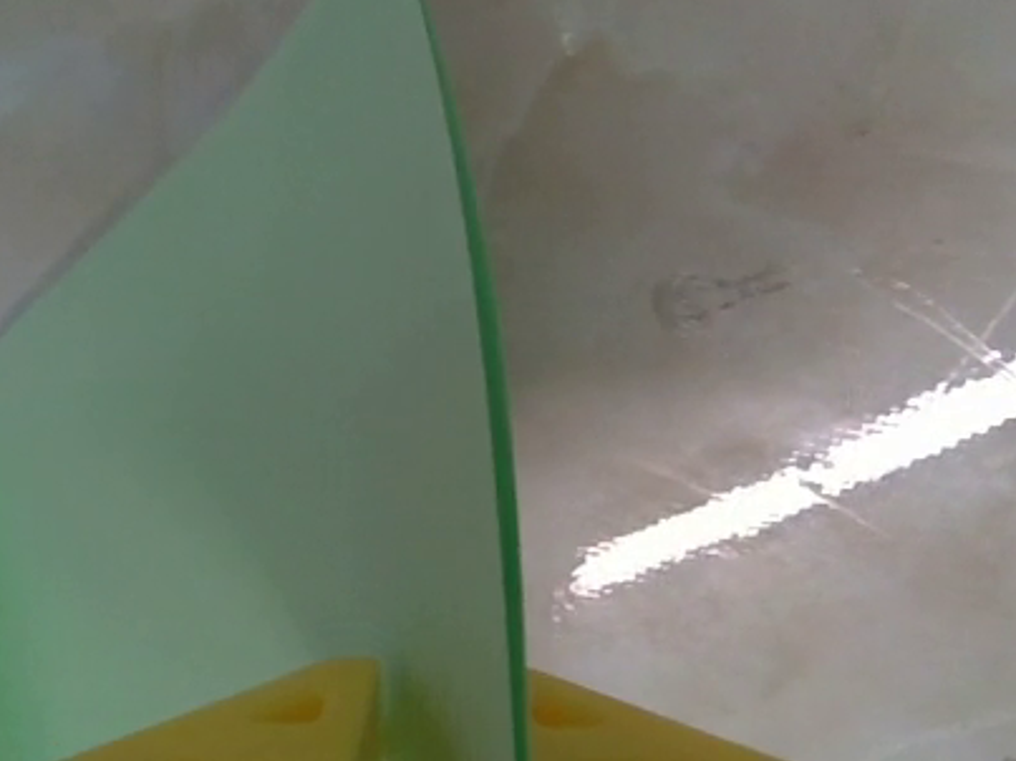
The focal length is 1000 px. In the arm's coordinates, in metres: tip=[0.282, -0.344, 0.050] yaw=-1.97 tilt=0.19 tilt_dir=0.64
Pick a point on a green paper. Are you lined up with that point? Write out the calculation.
Green paper: pixel (220, 474)
Where the gripper would land: (428, 708)
Error right in the picture ≈ -0.035 m
Error up in the picture ≈ 0.000 m
Picture right, in the arm's axes = (cos(yaw), sin(yaw)) = (cos(-1.97), sin(-1.97)) = (-0.389, -0.921)
Picture up, in the arm's axes = (-sin(yaw), cos(yaw)) = (0.921, -0.389)
Move = error right × picture right + error up × picture up = -0.035 × (-0.389, -0.921) + 0.000 × (0.921, -0.389) = (0.014, 0.032) m
Goal = tip + move = (0.282, -0.344) + (0.014, 0.032) = (0.296, -0.312) m
Length of the move = √(0.014² + 0.032²) = 0.035 m
Lined up (within 0.02 m)? 0.035 ≥ 0.02, so no
